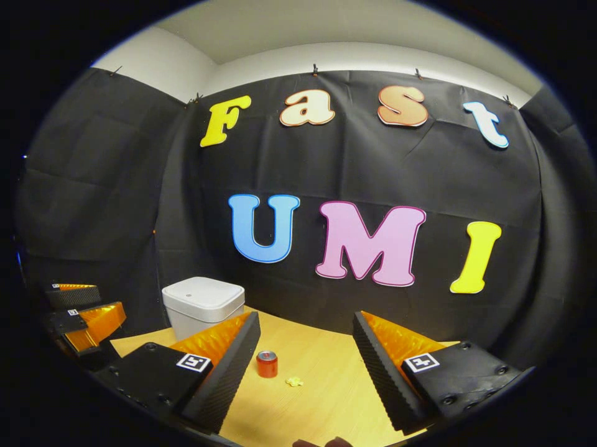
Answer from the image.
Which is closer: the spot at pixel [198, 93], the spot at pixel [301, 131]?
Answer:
spot at pixel [301, 131]
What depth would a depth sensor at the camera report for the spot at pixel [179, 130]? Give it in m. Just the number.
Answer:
0.949
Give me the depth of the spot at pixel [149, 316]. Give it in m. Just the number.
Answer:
0.755
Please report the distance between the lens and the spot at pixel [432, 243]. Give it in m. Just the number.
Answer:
0.565
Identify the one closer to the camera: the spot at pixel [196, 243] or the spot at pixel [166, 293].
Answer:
spot at pixel [166, 293]
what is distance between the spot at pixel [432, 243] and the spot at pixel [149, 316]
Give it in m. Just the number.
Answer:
1.409
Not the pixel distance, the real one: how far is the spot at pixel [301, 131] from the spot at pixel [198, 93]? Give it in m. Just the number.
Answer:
1.079
